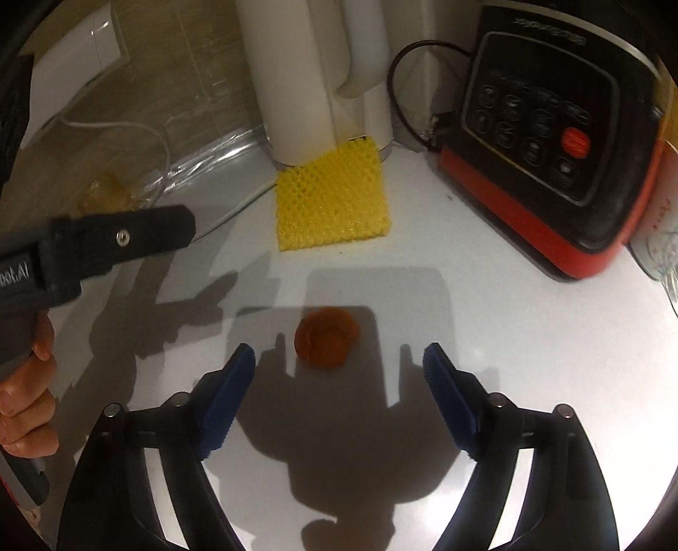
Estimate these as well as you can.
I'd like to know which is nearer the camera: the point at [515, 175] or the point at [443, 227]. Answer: the point at [515, 175]
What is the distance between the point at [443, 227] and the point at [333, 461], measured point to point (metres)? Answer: 0.182 m
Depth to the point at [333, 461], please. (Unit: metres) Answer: 0.112 m
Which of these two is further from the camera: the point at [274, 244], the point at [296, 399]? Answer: the point at [274, 244]
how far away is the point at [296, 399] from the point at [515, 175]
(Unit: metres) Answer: 0.208 m
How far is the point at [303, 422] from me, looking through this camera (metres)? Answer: 0.127 m
